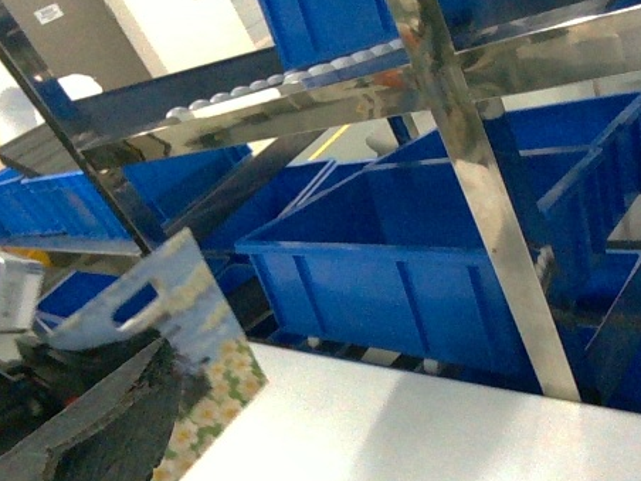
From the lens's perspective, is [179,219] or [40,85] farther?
[179,219]

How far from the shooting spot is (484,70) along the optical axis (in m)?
0.363

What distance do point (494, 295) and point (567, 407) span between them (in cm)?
13.7

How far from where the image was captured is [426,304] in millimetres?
685

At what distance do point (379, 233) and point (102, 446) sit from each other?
978 millimetres

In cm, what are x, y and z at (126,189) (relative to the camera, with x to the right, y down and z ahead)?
(-30.2, -8.1, 91.3)

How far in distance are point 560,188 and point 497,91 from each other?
0.361 meters

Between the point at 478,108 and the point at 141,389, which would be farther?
the point at 478,108

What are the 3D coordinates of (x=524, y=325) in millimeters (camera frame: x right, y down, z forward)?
(182, 76, 497)

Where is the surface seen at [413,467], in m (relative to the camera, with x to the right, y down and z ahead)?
(0.092, 0.224, 0.557)

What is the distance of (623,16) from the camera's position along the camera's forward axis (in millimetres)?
291

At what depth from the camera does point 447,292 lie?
65.2 centimetres

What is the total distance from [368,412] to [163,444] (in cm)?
57.4

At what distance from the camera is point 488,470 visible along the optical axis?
1.692 ft

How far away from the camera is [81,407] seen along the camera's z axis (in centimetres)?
8.3

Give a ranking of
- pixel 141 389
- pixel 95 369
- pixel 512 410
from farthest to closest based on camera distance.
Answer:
pixel 512 410, pixel 95 369, pixel 141 389

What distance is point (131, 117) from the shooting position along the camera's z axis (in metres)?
0.927

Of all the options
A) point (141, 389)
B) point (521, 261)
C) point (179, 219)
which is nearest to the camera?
point (141, 389)

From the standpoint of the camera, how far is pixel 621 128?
2.767 ft

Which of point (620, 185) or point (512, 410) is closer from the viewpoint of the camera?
point (512, 410)

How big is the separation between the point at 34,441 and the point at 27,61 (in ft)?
2.998

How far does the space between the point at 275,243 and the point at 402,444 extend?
37.8 cm

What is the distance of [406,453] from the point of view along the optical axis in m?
0.575
